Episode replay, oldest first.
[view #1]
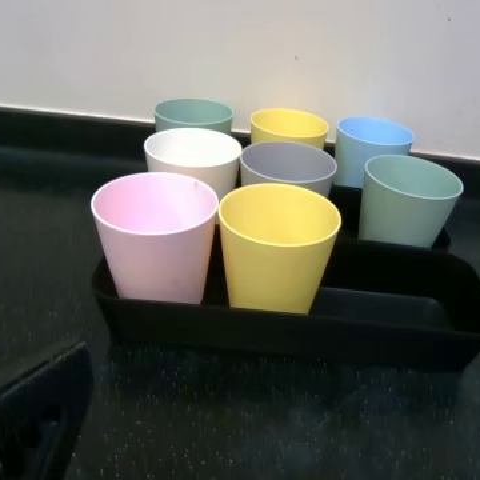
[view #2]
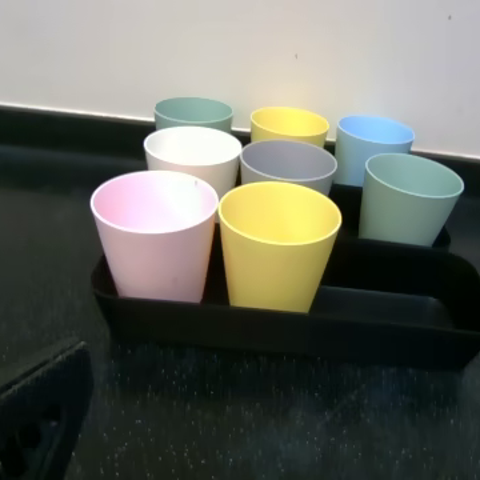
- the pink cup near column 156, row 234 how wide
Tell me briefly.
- Looks like 6.3 centimetres.
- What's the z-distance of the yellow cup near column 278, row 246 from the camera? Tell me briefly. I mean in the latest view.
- 23.7 centimetres, roughly.
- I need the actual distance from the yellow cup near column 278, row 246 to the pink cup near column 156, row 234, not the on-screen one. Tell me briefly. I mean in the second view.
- Close to 6.6 centimetres.
